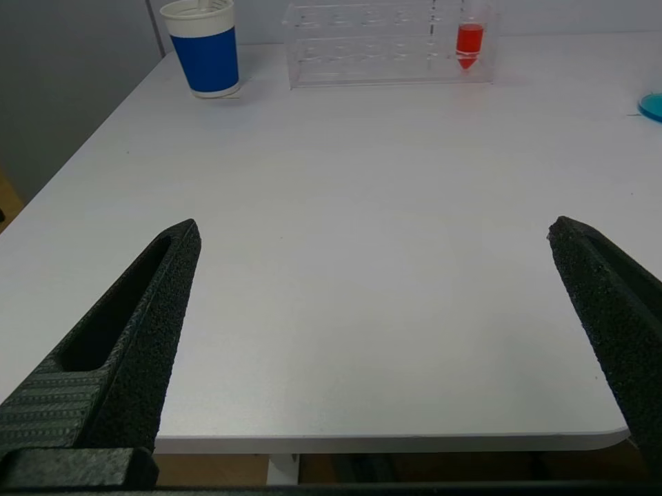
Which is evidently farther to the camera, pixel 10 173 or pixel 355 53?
pixel 10 173

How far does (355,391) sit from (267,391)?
0.046 meters

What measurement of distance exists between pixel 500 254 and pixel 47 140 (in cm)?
97.2

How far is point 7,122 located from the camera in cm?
90.8

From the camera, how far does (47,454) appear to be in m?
0.061

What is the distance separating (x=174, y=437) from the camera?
8.64 inches

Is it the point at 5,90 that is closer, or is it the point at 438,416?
the point at 438,416

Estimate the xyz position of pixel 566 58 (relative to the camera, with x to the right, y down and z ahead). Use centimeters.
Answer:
(29.4, -23.7, 54.0)

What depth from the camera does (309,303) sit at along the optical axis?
275mm

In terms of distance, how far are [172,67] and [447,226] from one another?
0.464 metres

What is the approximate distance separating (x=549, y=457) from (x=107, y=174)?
400mm

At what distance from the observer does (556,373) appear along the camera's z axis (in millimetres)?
227

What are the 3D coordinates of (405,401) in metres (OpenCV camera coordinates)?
(0.038, 0.077, 0.223)

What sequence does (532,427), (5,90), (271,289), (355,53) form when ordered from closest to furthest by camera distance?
(532,427), (271,289), (355,53), (5,90)

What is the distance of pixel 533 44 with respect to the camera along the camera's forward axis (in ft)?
1.891

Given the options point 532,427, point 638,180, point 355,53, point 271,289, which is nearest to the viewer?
point 532,427

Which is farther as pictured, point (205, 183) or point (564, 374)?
point (205, 183)

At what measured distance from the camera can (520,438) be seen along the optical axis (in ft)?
0.674

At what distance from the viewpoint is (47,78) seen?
2.703 ft

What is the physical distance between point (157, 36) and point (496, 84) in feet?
1.818

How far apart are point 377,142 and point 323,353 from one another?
233mm

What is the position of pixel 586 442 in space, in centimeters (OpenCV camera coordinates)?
(12.0, 9.2, 20.5)

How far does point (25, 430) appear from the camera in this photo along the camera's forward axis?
2.54 inches
